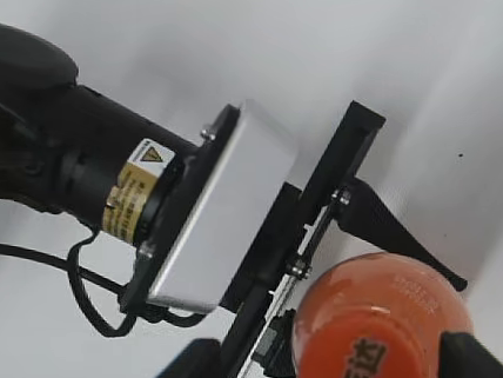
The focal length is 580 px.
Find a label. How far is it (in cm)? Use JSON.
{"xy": [152, 157], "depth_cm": 25.3}
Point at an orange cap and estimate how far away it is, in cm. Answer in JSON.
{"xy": [361, 371], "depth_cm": 13.3}
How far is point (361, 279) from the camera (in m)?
0.181
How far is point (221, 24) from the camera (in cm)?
39.3
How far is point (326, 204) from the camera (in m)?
0.268
